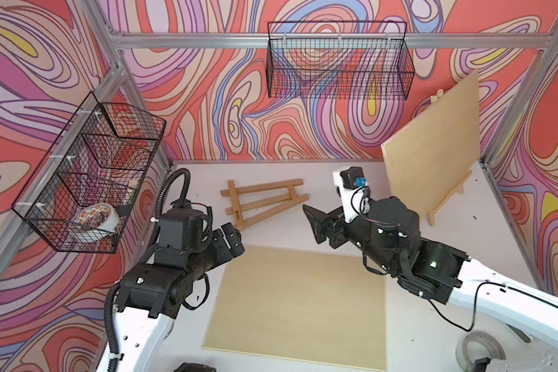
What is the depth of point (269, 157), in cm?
125.8
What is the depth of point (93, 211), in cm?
74.7
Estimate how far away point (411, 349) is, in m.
0.823
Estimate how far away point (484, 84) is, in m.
1.035
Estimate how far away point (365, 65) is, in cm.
98.7
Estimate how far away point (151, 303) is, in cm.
44.8
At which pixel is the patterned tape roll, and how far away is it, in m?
(105, 216), 0.728 m
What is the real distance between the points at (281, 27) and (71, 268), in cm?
79.8
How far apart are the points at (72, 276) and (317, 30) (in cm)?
87.1
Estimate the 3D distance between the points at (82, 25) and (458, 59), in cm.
100.1
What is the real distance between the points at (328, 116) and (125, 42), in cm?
61.8
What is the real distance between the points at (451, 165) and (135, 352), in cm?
89.3
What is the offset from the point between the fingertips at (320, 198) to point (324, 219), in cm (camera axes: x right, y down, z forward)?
0.5, 3.5, -9.2
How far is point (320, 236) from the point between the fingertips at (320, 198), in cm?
10.0
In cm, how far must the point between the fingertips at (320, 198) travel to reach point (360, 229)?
13.2
